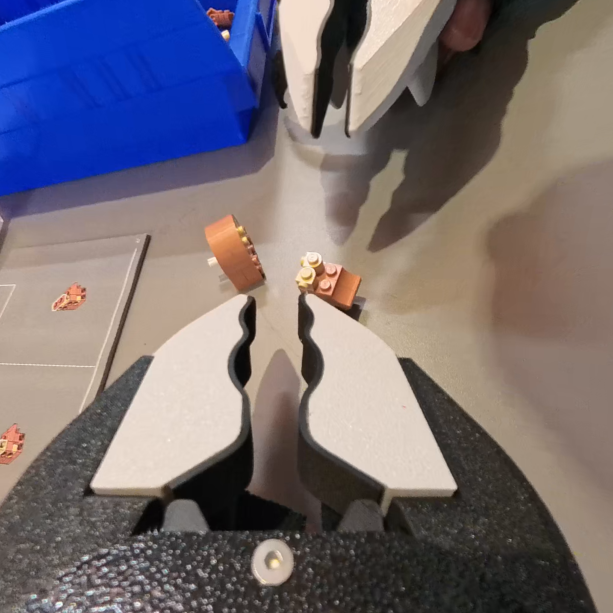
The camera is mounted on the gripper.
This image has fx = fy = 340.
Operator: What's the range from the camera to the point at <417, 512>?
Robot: 59 mm
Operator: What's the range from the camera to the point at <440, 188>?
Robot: 197 mm
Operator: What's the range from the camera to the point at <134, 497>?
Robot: 57 mm
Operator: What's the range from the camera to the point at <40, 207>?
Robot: 275 mm
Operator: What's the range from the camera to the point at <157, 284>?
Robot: 209 mm
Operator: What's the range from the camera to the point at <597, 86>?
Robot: 207 mm
